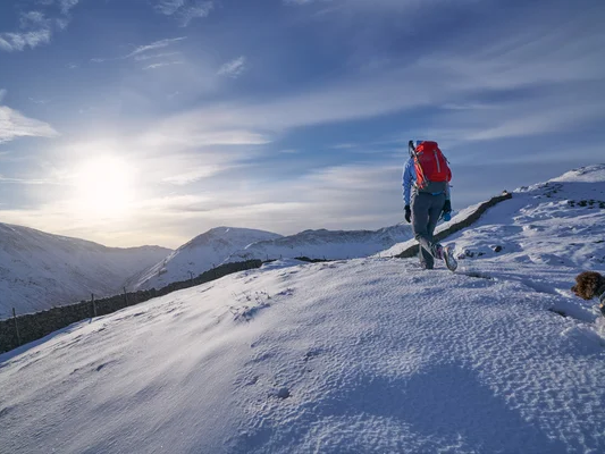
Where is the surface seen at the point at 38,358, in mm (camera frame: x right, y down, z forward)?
(-6314, 3134, 7431)

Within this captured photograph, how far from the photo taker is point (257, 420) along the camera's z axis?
227 cm

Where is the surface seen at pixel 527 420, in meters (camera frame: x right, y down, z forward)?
(1.30, 1.13, 1.91)

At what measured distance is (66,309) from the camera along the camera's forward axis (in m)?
18.6

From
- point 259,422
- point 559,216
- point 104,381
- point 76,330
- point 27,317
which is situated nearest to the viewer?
point 259,422

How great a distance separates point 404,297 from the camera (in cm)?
397

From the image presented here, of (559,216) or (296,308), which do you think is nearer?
(296,308)

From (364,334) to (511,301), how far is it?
1.66 m

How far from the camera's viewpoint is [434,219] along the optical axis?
5.68 meters

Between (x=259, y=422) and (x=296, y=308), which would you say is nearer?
(x=259, y=422)

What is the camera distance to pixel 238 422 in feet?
7.51

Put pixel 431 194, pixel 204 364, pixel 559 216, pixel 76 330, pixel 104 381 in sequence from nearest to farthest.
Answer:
pixel 204 364, pixel 104 381, pixel 431 194, pixel 76 330, pixel 559 216

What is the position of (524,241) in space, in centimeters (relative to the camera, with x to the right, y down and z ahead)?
(1162, 76, 1719)

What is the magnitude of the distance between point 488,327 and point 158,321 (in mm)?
6216

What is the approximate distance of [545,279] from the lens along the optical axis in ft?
14.9

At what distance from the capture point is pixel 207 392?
112 inches

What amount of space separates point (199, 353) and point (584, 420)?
3459mm

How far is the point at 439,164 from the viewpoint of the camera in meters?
5.21

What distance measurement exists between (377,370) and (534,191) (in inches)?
1252

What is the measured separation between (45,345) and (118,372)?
7.56 meters

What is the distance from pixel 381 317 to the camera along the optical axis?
350cm

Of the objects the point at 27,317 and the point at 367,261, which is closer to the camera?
the point at 367,261

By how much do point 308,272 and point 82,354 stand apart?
15.5 ft
